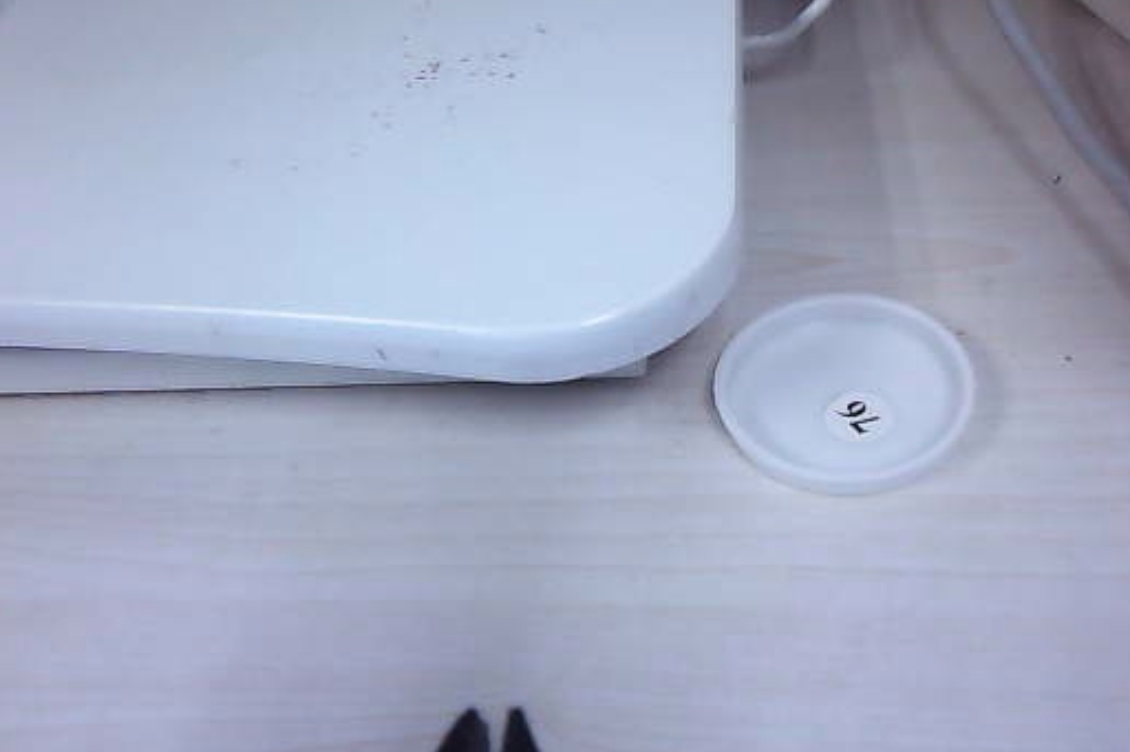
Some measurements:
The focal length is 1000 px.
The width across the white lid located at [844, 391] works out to 7.0 centimeters.
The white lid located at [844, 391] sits 27.7 centimeters from the camera.
